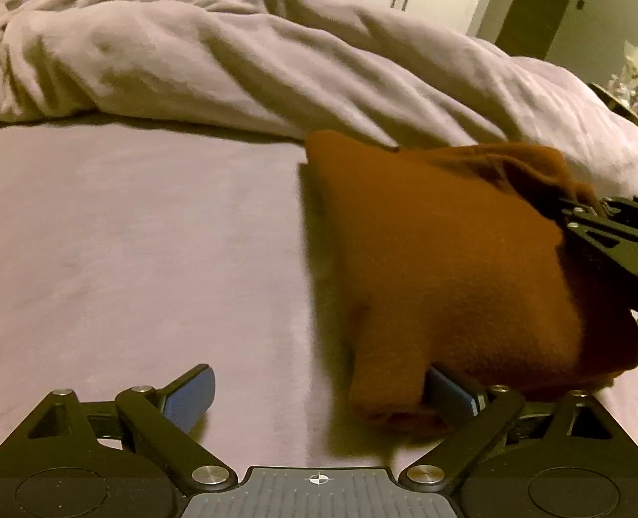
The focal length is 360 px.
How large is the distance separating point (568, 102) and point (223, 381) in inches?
20.21

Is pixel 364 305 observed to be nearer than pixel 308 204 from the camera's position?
Yes

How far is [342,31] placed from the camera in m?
0.37

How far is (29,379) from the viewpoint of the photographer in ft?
0.47

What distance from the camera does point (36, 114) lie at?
0.31 m

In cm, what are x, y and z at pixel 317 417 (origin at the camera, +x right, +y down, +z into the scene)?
(-0.1, 8.0, 17.3)

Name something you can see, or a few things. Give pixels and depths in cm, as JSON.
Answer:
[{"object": "bed", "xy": [97, 252], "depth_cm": 21.7}]

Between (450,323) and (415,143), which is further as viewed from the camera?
(415,143)

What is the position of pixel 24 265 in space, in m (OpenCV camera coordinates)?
(-0.205, 0.001, 0.193)

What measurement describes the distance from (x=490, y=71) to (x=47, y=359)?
0.48 meters

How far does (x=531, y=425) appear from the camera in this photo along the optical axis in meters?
0.08

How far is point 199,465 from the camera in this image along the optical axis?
61mm

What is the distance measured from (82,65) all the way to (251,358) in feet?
1.17

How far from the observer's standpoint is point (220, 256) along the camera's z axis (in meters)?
0.24

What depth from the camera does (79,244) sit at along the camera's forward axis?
21.8 cm

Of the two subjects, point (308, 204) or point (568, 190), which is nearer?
point (568, 190)

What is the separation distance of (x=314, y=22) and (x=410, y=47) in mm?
118

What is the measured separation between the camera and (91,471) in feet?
0.17
